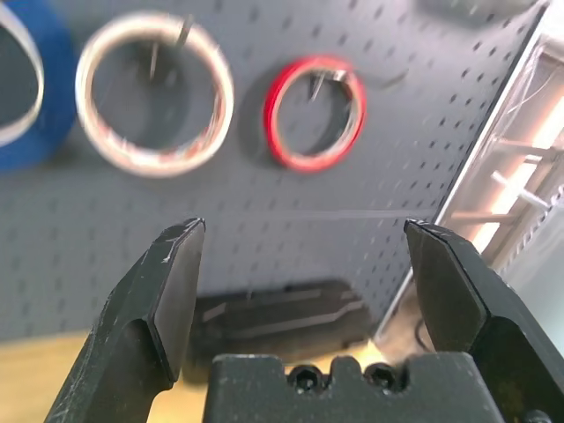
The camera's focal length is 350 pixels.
What's the range from the camera to the spot at (394, 184)? Tell me briefly. Answer: That's 37.6 cm.
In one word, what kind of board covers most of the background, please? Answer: Pegboard
Camera-wise, the white tape @ (85, 92) or the spot at (453, 59), which is closer? Tell me briefly. Answer: Looks like the white tape @ (85, 92).
Compute the norm of the vector from the white tape @ (85, 92) to the spot at (394, 184). Tell me briefly. Answer: My estimate is 30.0 cm.
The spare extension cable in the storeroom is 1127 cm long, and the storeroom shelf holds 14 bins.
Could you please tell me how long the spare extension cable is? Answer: The spare extension cable is 1127 cm long.
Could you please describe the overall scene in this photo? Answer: Rolls of tape in blue, pale cream and red hang from hooks on a grey panel full of small holes. A dark, elongated object sits below them near a yellowish surface, and the black jaws of a gripper reach in from the bottom. On the right, past the edge of the panel, there is a brighter area with a light-coloured structure.
how far away is the spot at (252, 178) from the camera in this shot
Tell me briefly. Answer: It's 30.0 cm away.
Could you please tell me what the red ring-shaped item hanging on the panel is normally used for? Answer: It is a roll of tape, normally used for sticking, sealing or marking things.
